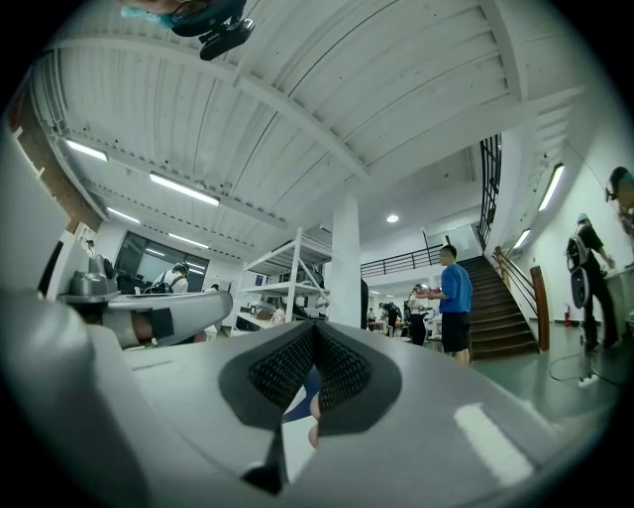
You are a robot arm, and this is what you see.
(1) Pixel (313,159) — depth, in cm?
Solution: It's about 175.6 cm away.
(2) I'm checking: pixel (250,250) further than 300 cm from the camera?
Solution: yes
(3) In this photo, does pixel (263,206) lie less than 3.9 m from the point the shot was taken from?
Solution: yes
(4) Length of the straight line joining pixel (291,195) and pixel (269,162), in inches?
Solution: 27.5 in
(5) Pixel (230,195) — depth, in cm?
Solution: It's about 241.6 cm away.
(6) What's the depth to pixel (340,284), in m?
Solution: Looks like 1.496 m.
